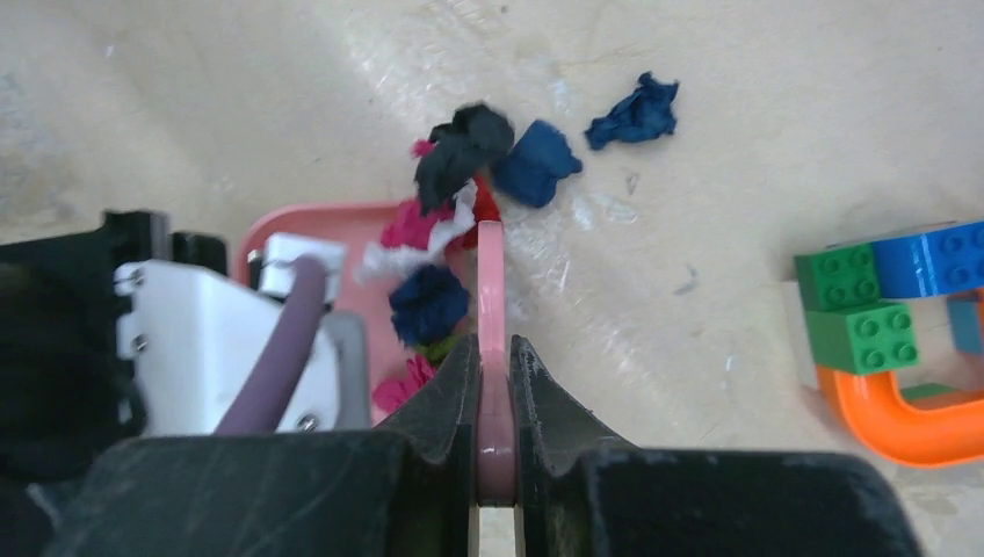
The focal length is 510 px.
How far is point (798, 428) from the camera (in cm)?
30.8
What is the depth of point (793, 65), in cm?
30.2
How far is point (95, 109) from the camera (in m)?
0.314
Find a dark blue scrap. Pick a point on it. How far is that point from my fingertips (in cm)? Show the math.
Where the fingertips would meet: pixel (494, 374), depth ≈ 14.8 cm
Dark blue scrap: pixel (541, 161), depth ≈ 28.9 cm
Forward = object depth − fingertip depth = 28.9 − 14.8 = 14.1 cm
Right of the fingertips ≈ 2.5 cm
Down from the fingertips ≈ -9.7 cm
Distance = √(forward² + right² + down²) = √(14.1² + 2.5² + (-9.7)²) = 17.3 cm
